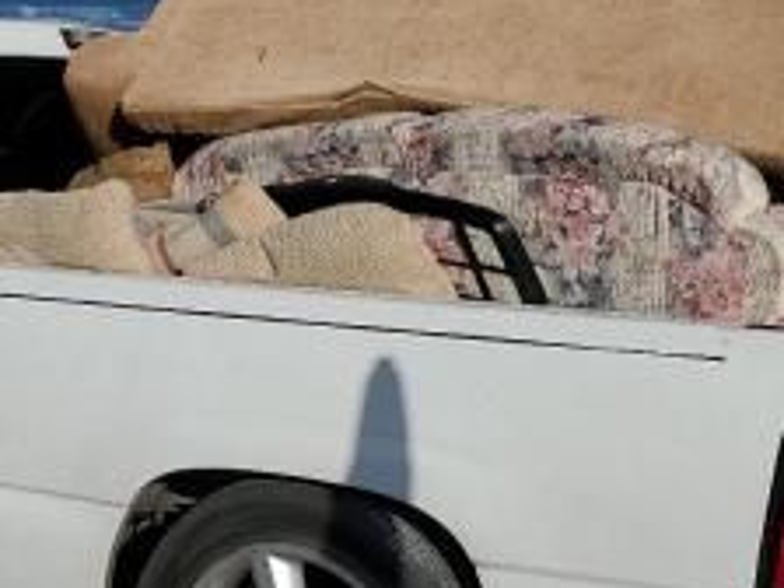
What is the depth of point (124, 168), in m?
5.184
